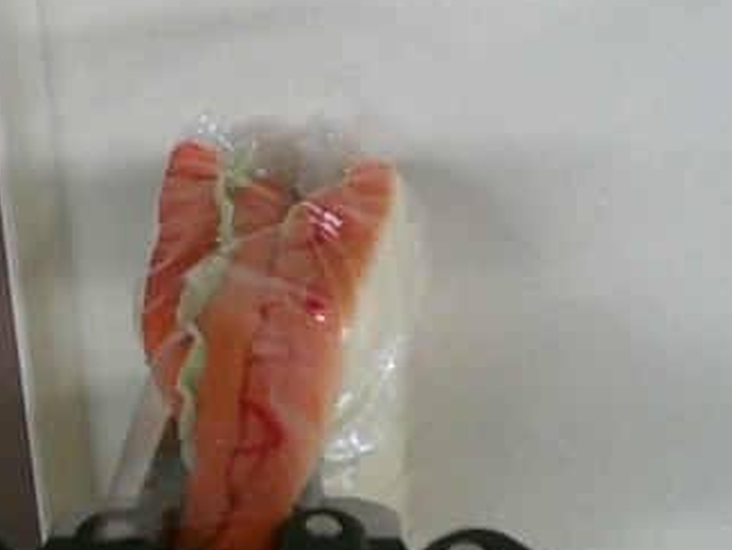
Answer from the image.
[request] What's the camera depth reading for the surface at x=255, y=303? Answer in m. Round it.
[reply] Depth: 0.15 meters.
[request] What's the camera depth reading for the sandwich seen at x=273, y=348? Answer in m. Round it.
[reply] Depth: 0.14 meters.
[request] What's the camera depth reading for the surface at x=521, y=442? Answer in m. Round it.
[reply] Depth: 0.22 meters.
